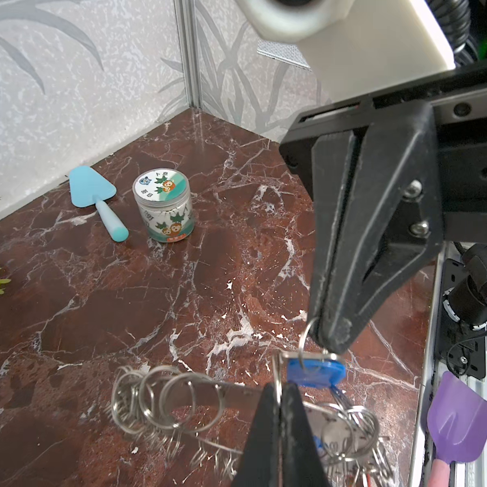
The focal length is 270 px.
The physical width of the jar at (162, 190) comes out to 8 cm.
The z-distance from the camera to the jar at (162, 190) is 43 cm.
